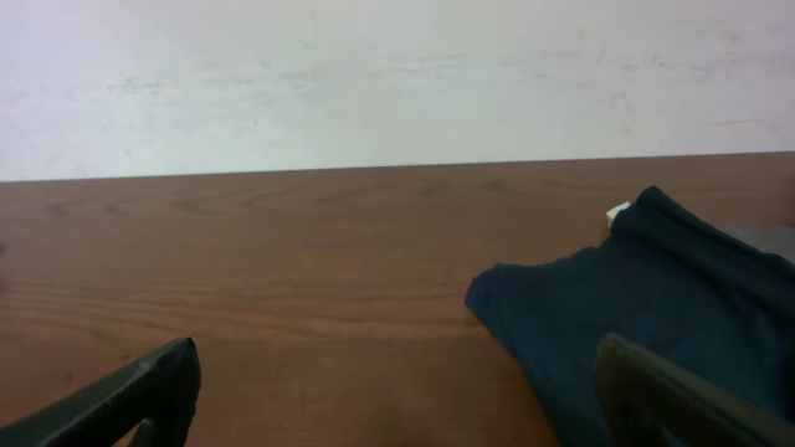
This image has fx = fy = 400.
fingertips—the navy cloth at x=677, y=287 distance? (in cm) 33.2
